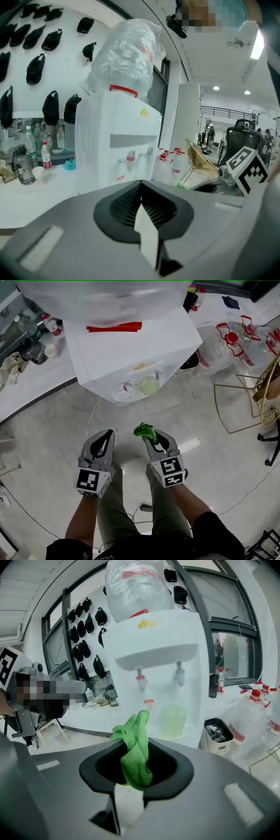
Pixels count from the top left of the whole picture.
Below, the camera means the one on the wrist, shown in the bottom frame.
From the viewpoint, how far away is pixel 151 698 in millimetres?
287

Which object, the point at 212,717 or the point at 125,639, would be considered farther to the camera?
the point at 212,717

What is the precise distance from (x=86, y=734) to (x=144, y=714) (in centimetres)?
131.3

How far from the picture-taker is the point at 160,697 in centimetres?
27.7

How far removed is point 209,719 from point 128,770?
0.772 m

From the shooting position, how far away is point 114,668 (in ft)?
0.776

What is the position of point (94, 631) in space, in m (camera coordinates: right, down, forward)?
(-0.563, -0.849, 0.765)

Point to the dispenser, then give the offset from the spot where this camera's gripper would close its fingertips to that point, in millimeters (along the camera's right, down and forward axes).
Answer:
(160, 670), offset (76, -143, 135)

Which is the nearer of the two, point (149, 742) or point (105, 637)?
point (149, 742)

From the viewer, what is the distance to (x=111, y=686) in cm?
76.8

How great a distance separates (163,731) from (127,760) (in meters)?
0.241

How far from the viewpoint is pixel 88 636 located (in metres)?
0.798

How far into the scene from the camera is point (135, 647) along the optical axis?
0.647 feet

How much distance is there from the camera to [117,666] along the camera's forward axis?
0.775 feet

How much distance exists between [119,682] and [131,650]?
0.106 meters

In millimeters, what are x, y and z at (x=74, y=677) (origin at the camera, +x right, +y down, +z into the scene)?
(-950, -322, 986)

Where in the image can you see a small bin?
(217, 734)

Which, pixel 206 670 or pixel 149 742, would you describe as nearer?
pixel 149 742

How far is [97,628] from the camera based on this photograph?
2.439 feet

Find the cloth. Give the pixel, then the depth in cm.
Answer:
(135,749), 8.5 cm
